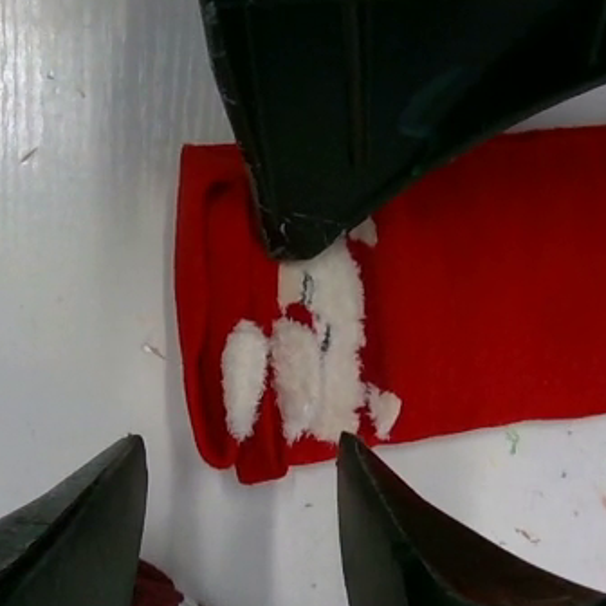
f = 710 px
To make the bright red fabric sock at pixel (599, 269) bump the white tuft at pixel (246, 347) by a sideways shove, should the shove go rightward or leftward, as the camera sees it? leftward
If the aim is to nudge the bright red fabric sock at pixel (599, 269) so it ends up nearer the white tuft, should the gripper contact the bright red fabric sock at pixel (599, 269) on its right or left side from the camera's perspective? right
